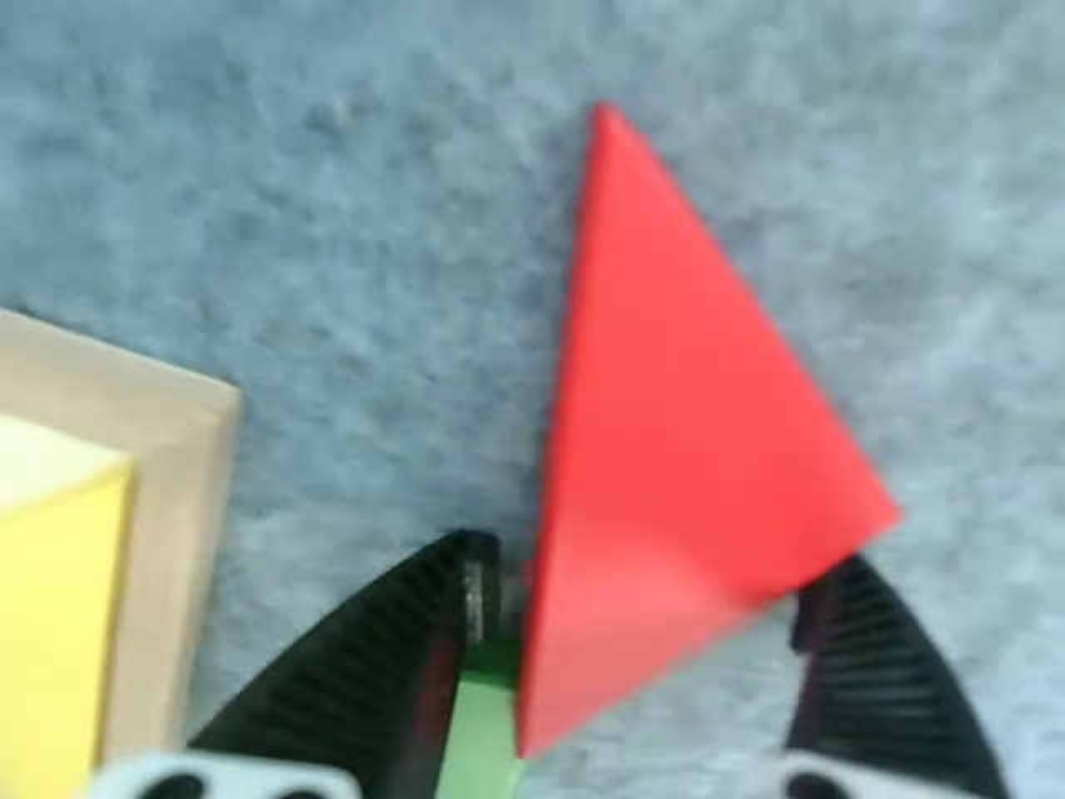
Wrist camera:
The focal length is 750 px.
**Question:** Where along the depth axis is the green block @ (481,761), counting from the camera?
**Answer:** 12.7 cm.

